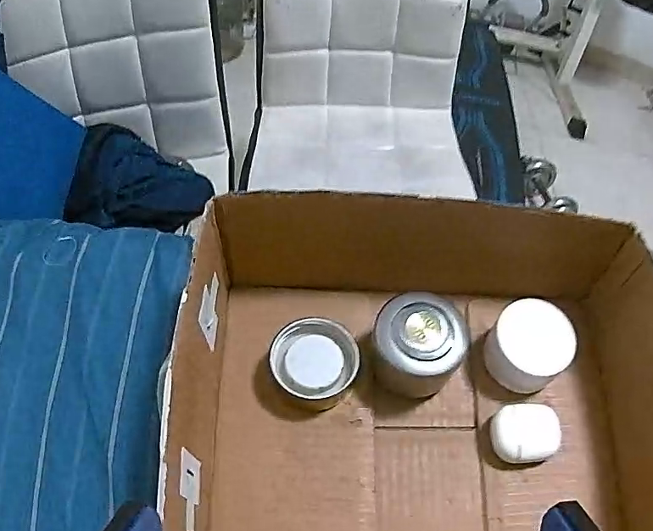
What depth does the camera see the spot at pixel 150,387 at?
15.0 in
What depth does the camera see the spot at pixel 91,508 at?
12.8 in
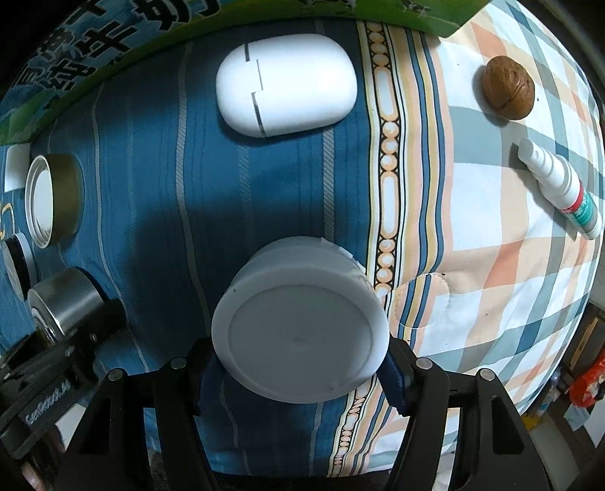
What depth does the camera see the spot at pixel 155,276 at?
4.5 in
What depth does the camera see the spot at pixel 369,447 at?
6.4 in
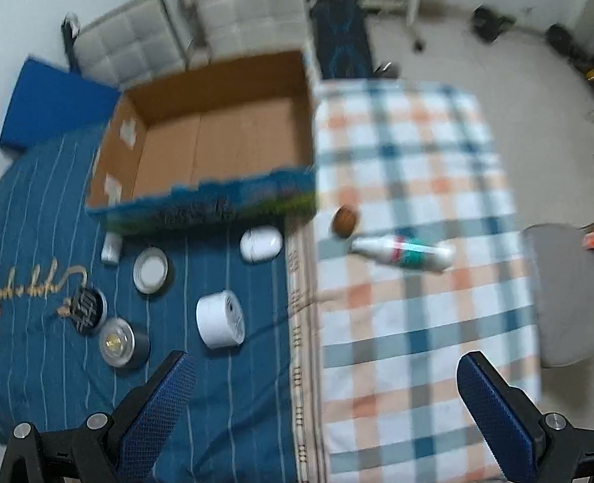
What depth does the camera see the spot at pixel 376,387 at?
14.2 in
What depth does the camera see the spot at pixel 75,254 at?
19.4 in
